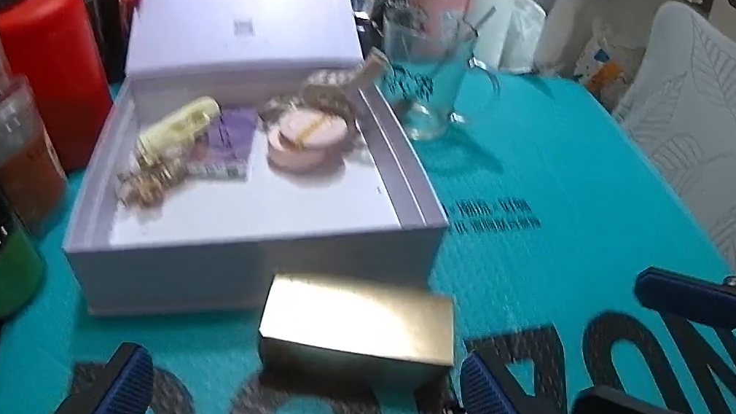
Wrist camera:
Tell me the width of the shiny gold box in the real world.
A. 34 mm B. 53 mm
B
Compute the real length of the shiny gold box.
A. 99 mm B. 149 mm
A
